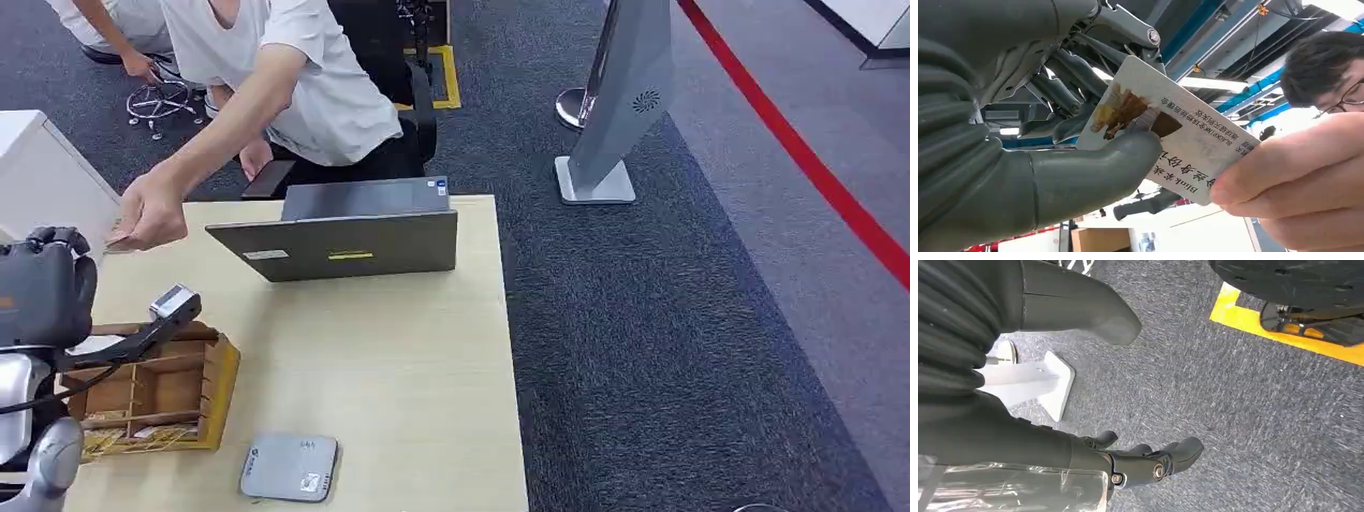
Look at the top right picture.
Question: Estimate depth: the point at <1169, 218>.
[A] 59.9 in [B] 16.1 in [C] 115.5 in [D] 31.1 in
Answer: [B]

